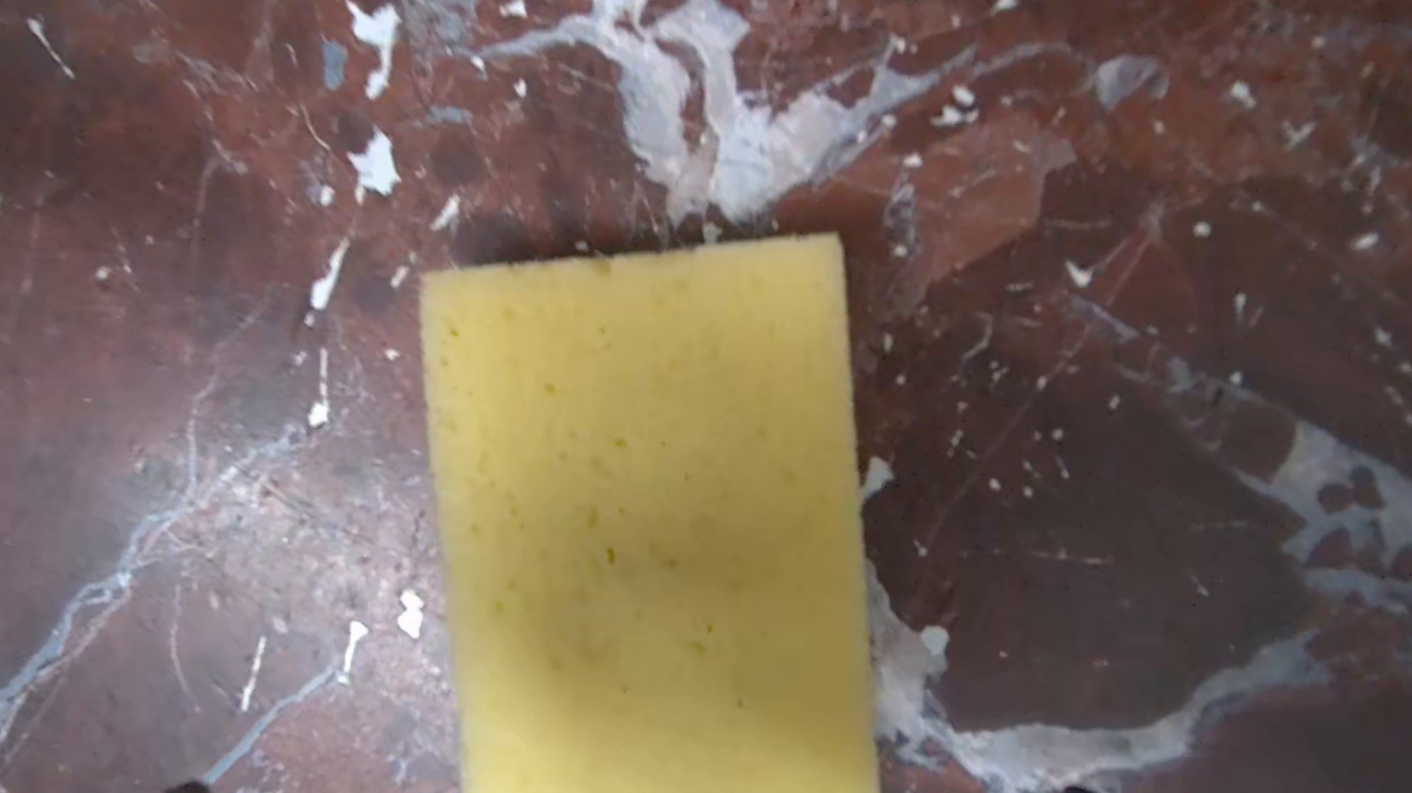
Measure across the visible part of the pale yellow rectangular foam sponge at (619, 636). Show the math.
True size ≈ 7.1 cm
Edges: (450, 649), (866, 619)
Size in pixels = √((866 − 450)² + (649 − 619)²) = 417 px
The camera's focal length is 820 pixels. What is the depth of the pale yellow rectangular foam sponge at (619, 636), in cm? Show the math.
Distance = focal length × true size / size in pixels = 820 × 7.1 / 417 = 14.0 cm
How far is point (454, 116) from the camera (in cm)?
15.6
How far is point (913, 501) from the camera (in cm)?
15.0
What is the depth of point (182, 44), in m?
0.161
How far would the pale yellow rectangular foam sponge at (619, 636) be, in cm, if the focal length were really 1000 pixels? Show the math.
Distance = focal length × true size / size in pixels = 1000 × 7.1 / 417 = 17.0 cm
